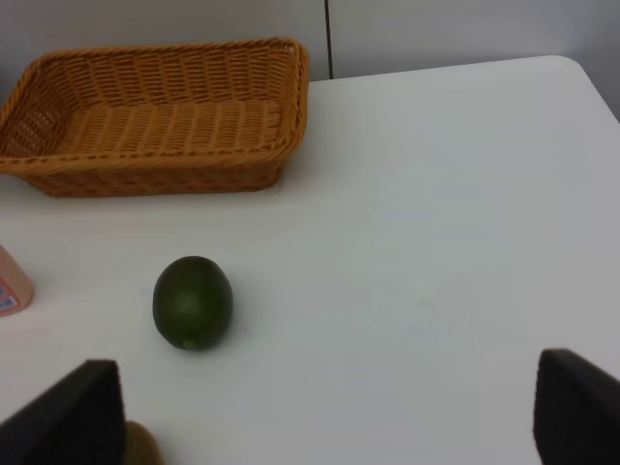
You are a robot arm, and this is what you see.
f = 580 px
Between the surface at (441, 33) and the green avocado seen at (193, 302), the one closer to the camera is the green avocado seen at (193, 302).
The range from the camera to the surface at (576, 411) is 4 inches.
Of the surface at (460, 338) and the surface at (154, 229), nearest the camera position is the surface at (460, 338).
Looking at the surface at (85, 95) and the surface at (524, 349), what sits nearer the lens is the surface at (524, 349).
